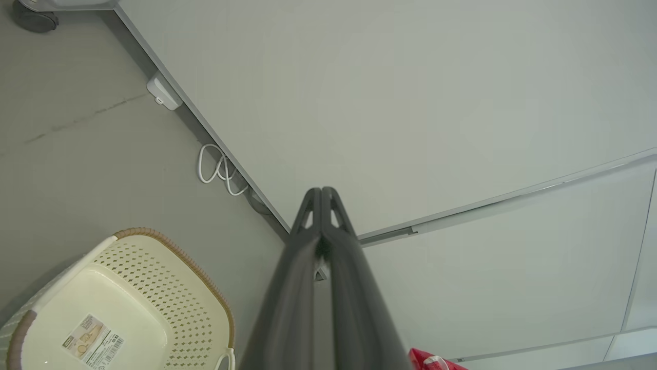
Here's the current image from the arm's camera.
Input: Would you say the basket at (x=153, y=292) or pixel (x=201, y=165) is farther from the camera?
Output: Pixel (x=201, y=165)
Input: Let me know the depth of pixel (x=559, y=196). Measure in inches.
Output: 30.2 inches
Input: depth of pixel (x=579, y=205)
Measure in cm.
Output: 77.9 centimetres
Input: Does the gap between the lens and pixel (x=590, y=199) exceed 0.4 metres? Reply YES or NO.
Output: YES
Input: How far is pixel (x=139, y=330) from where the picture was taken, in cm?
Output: 44.0 centimetres
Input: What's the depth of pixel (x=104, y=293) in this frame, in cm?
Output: 41.1 centimetres
